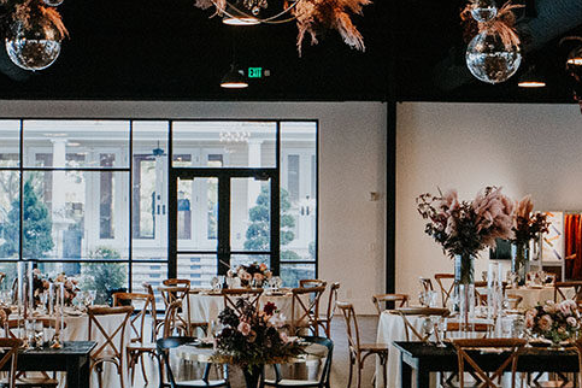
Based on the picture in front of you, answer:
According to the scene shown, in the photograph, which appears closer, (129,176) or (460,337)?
(460,337)

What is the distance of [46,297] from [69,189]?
995cm

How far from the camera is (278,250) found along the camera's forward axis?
1786cm

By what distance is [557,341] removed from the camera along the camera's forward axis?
740 cm

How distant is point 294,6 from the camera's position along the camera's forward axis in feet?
17.9

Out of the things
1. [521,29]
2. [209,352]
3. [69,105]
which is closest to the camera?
[209,352]

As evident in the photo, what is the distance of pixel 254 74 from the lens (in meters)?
17.1

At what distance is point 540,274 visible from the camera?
13.5m

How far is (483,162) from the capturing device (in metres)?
18.3

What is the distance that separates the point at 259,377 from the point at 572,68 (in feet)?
30.2

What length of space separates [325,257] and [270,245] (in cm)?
97

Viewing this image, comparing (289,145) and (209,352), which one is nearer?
(209,352)

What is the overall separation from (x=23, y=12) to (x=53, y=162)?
1077 centimetres

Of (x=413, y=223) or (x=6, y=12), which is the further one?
(x=413, y=223)

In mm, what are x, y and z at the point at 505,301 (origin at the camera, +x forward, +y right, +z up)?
(8965, 1812, -914)

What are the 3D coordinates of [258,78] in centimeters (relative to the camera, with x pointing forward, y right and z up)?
(1711, -53, 187)

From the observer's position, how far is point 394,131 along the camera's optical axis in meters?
17.7

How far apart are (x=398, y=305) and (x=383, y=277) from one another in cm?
720

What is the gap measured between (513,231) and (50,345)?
5884mm

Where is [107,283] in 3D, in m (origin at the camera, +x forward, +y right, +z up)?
(17.61, -3.10, -1.52)

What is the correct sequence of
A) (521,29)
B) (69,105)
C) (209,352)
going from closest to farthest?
(209,352) < (521,29) < (69,105)

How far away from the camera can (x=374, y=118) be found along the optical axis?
18.1 meters

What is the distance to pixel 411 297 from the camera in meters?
17.1
